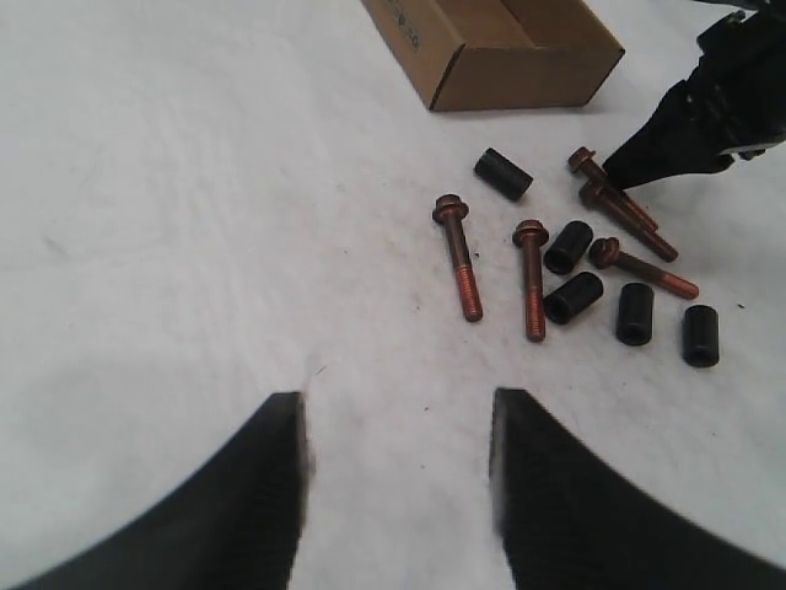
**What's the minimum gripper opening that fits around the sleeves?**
About 1.8 centimetres.

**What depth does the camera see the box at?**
About 40.5 centimetres.

